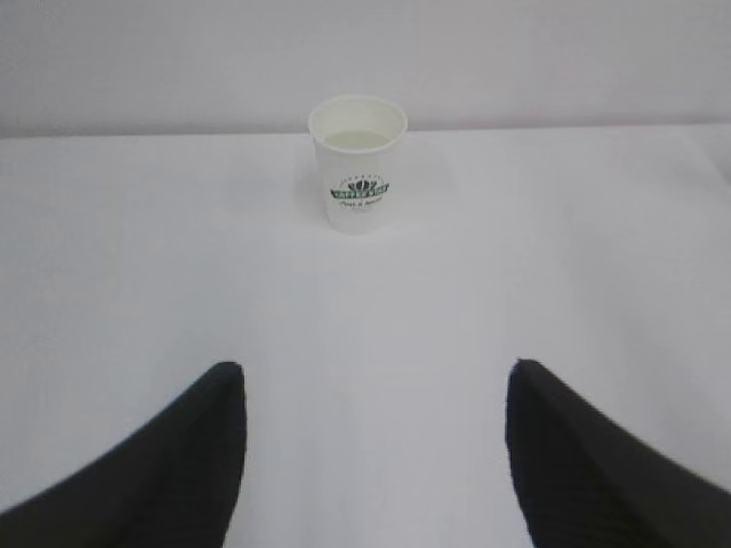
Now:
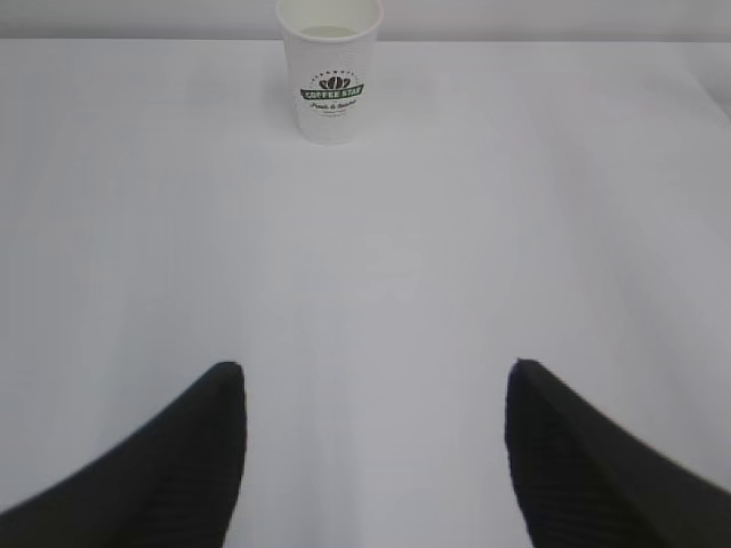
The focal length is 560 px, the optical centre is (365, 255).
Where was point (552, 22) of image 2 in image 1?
[569, 107]
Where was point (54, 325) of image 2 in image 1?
[102, 425]
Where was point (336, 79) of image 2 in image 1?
[363, 182]
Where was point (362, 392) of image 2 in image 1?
[391, 494]
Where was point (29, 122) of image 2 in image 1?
[81, 220]
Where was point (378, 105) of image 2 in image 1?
[403, 195]
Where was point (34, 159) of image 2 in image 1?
[86, 256]
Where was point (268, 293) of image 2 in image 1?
[301, 390]
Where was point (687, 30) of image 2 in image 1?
[703, 110]
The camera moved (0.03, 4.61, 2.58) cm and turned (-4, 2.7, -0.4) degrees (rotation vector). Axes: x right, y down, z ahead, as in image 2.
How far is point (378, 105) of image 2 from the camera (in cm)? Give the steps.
In image 1: (403, 195)
Lens distortion: small
With the camera's turn undone = (403, 195) rotated by (4, -2.7, 0.4) degrees = (377, 155)
Parallax in y = 155 − 105 = 50 px
Pixels from centre = 155 − 255 = -100 px
Depth = (focal length × move down − pixels from centre × move ahead) ÷ parallax = (560 × 4.61 − (-100) × 2.58) ÷ 50 = (2581.6 − (-258)) ÷ 50 = 2839.6 ÷ 50 = 56.8 cm
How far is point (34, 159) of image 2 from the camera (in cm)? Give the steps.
In image 1: (86, 256)
Lens distortion: small
With the camera's turn undone = (86, 256) rotated by (4, -2.7, 0.4) degrees = (52, 214)
Parallax in y = 214 − 159 = 55 px
Pixels from centre = 214 − 255 = -41 px
Depth = (focal length × move down − pixels from centre × move ahead) ÷ parallax = (560 × 4.61 − (-41) × 2.58) ÷ 55 = (2581.6 − (-105.78)) ÷ 55 = 2687.38 ÷ 55 = 48.9 cm
